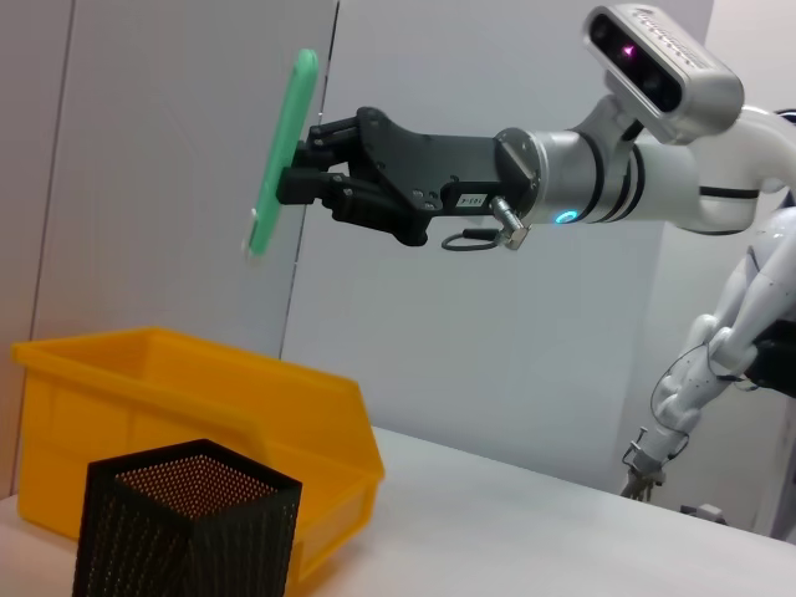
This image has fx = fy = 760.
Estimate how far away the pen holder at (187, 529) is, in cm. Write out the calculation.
Physical size ≈ 9.7 cm
Edges: (81, 518), (296, 518)
Size in the image = 296 − 81 = 215 px
Depth = focal length × physical size ÷ size in the image = 760 × 9.7 ÷ 215 = 34.3 cm
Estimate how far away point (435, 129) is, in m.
0.861
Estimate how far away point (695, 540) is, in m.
0.699
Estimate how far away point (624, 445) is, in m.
2.459
